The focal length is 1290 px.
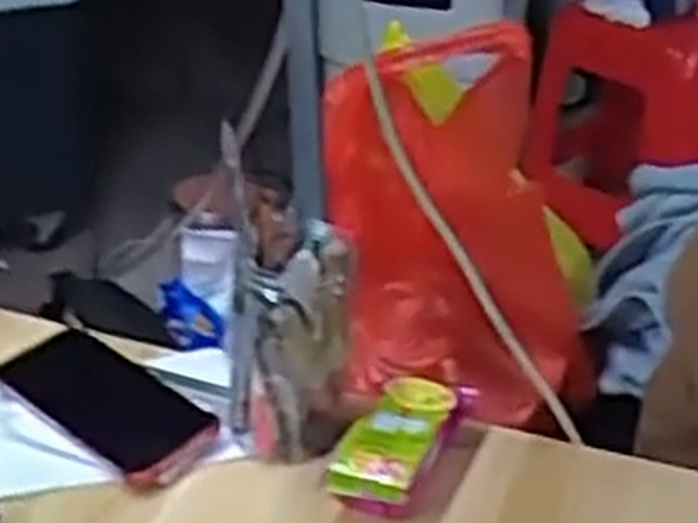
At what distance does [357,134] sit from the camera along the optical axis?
39.68 inches

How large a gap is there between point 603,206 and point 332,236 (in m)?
1.438

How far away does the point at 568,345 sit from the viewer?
3.558 ft

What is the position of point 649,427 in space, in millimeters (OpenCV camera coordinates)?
(226, 125, 957)

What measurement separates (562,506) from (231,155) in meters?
0.320

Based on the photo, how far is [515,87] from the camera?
3.226 feet

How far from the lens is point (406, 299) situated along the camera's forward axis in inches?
42.55

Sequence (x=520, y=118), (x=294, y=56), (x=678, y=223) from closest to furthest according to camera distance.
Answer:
(x=294, y=56) → (x=520, y=118) → (x=678, y=223)

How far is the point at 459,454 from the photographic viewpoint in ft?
2.881

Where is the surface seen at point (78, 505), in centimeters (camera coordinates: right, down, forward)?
(-17.1, 15.5, 84.0)

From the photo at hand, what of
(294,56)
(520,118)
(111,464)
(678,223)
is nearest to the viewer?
(294,56)

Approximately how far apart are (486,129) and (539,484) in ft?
1.005

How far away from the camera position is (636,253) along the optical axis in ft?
3.866

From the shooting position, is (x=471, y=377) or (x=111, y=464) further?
(x=471, y=377)

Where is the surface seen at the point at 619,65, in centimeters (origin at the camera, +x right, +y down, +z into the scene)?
(44.9, -32.6, 210.8)

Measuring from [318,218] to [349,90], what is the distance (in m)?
0.175

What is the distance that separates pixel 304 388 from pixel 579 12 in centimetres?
139.9

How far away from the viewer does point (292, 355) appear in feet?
2.759

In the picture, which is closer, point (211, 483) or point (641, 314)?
point (211, 483)

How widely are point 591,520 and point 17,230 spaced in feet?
5.618

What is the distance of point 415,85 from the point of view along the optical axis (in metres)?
1.011

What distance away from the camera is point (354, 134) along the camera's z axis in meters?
1.005

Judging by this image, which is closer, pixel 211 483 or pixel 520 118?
pixel 211 483
